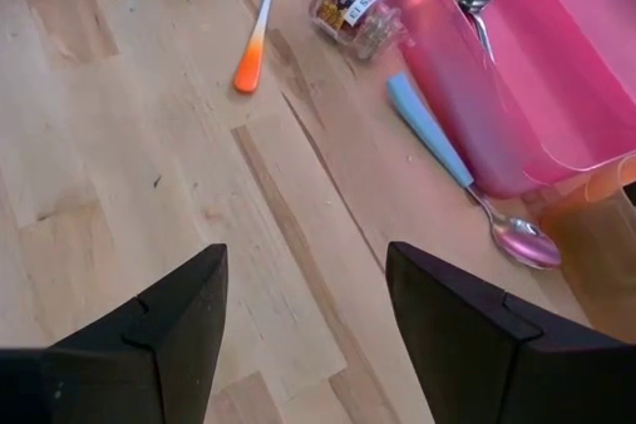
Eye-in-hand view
- lateral move to align with the orange-handled spoon: left 1.2 inches
- L/R offset from the fingertips to the small jar near (350, 11): right 1.4 inches
- TCP advance needed to reach the small jar near (350, 11): 7.6 inches
